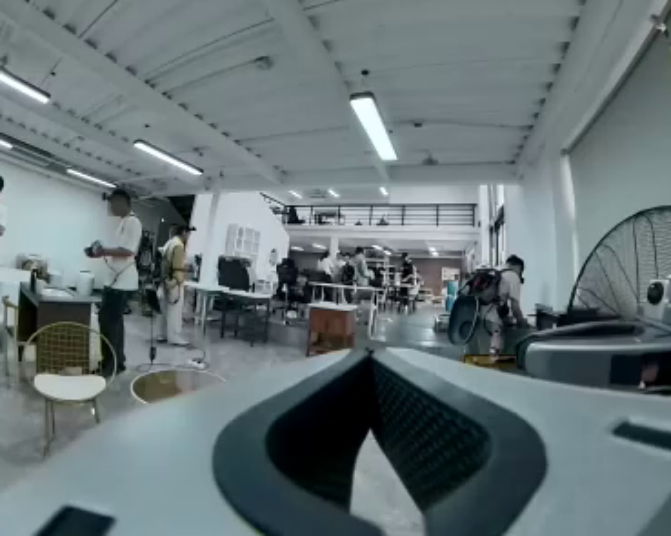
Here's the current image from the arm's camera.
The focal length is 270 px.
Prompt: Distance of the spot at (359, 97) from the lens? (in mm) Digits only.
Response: 1821

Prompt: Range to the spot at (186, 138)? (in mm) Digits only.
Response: 3516

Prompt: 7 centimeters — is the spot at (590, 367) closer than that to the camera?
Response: Nope.

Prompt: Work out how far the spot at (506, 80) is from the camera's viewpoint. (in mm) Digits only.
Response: 1706

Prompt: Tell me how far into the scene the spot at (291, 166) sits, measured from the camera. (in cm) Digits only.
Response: 432.2

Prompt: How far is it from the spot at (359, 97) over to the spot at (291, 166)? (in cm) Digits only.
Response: 268.8

